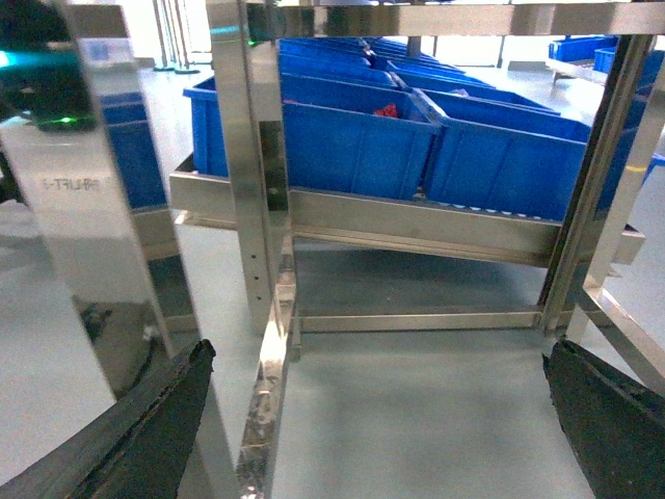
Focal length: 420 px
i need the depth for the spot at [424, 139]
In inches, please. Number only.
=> 31.7
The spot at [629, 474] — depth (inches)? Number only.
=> 2.9
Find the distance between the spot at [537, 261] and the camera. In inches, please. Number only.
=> 35.7
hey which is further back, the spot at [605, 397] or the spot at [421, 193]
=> spot at [421, 193]
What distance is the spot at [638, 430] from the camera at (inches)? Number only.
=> 2.8
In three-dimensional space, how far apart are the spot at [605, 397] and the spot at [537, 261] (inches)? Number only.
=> 35.9
